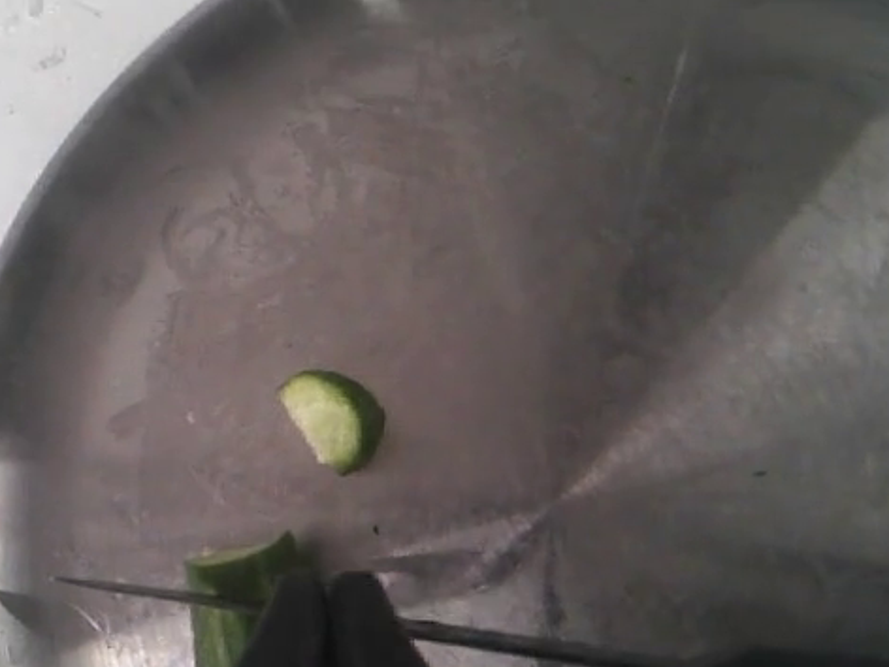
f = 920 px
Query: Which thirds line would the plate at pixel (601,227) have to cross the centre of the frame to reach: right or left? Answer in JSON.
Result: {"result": "left"}
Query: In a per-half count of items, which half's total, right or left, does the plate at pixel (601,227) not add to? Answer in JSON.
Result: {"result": "left"}
